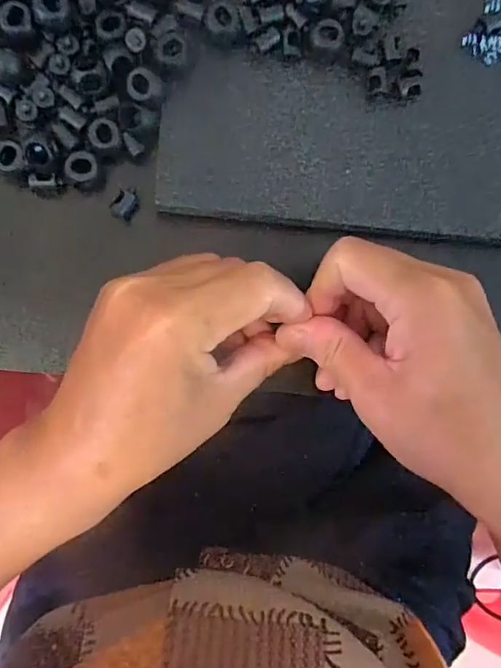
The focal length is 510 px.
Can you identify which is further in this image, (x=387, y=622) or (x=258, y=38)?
(x=387, y=622)

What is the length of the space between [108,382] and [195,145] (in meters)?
0.122

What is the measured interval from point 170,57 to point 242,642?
295 millimetres

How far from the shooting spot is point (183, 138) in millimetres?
242

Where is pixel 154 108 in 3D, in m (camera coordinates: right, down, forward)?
(-0.045, -0.105, 0.237)

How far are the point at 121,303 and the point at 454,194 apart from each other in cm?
18.0

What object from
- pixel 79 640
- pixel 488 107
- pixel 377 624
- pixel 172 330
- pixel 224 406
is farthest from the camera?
pixel 377 624

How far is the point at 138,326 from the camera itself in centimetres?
18.7

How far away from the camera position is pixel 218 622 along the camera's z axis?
27.9 cm

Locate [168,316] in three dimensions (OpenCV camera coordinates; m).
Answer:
(-0.029, -0.006, 0.183)

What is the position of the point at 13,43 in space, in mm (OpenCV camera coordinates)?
(-108, -133, 232)

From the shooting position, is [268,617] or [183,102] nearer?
[183,102]

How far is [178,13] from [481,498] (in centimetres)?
24.7

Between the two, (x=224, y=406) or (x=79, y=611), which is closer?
(x=224, y=406)

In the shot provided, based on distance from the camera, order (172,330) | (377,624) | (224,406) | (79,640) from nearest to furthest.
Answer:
(172,330), (224,406), (79,640), (377,624)

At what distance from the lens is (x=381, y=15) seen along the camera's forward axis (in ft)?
0.812

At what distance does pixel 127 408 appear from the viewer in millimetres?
195

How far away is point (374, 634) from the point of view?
33.2 cm

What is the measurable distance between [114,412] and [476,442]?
138 millimetres

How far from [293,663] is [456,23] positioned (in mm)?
332

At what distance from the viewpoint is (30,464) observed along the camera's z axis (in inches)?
8.07

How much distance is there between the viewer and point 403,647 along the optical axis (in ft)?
1.109

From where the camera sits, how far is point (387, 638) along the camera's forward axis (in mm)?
335
